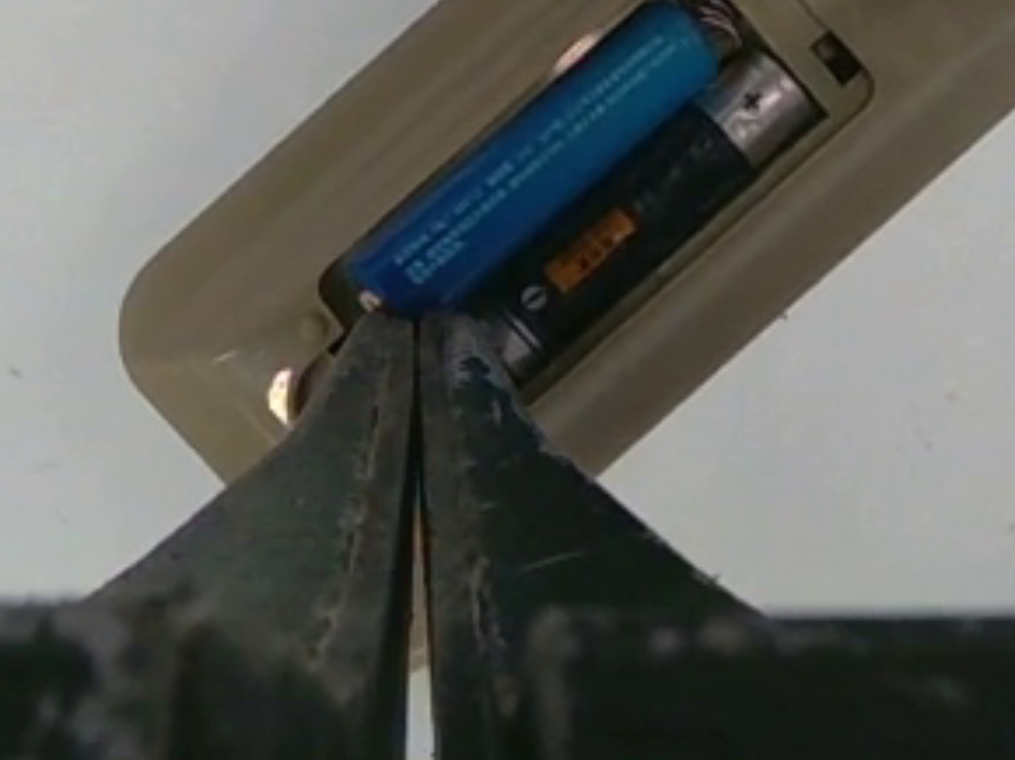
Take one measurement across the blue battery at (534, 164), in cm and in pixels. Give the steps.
Real size ≈ 4.2 cm
Edge pixels: (375, 300), (698, 26)
Size in pixels = √((698 - 375)² + (300 - 26)²) = 424 px
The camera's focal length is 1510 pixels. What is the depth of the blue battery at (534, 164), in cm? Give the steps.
Depth = focal length × real size / size in pixels = 1510 × 4.2 / 424 = 15.0 cm
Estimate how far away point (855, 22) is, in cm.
14.9
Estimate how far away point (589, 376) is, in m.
0.15
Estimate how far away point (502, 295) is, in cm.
15.1
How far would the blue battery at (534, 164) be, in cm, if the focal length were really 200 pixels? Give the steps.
Depth = focal length × real size / size in pixels = 200 × 4.2 / 424 = 2.0 cm
